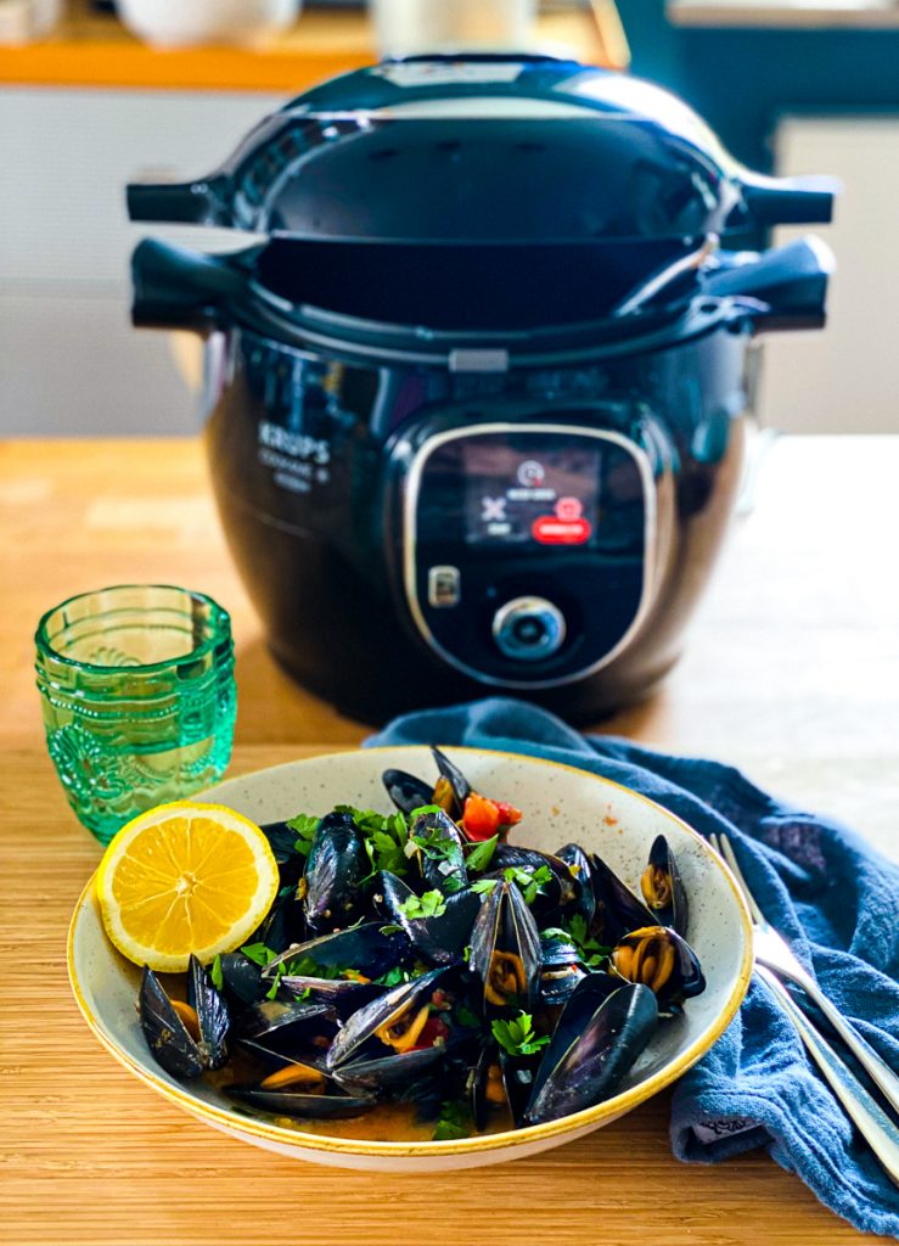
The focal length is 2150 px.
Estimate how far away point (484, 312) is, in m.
0.983
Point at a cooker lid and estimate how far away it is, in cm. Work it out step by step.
Location: (482, 164)
Opposite edges: (134, 185), (831, 190)
Apparent span = √((831 - 134)² + (190 - 185)²) = 697 px
Physical span ≈ 31.0 cm
Depth = focal length · physical span / apparent span = 2150 · 31.0 / 697 = 95.6 cm
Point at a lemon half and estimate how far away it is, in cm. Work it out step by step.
Location: (184, 885)
Opposite edges: (105, 926), (268, 841)
Apparent span = √((268 - 105)² + (926 - 841)²) = 184 px
Physical span ≈ 7.2 cm
Depth = focal length · physical span / apparent span = 2150 · 7.2 / 184 = 84.1 cm
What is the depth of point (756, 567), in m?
1.261
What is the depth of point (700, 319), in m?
1.007
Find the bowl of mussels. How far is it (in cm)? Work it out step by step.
Location: (437, 966)
Opposite edges: (89, 1021), (746, 916)
Apparent span = √((746 - 89)² + (1021 - 916)²) = 665 px
Physical span ≈ 24.8 cm
Depth = focal length · physical span / apparent span = 2150 · 24.8 / 665 = 80.2 cm
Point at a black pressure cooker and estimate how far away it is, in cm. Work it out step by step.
Location: (477, 370)
Opposite edges: (437, 699), (522, 56)
Apparent span = √((522 - 437)² + (699 - 56)²) = 649 px
Physical span ≈ 30.0 cm
Depth = focal length · physical span / apparent span = 2150 · 30.0 / 649 = 99.4 cm
